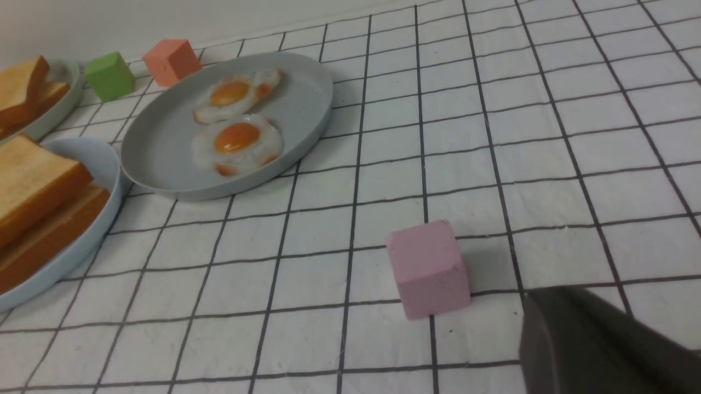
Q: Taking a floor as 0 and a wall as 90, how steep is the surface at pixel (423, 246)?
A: about 2 degrees
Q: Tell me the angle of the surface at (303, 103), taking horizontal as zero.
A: about 4 degrees
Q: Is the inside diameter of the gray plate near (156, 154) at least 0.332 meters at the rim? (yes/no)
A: no
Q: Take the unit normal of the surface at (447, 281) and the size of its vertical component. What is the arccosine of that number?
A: about 87 degrees
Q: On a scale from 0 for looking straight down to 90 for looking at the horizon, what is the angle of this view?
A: about 47 degrees
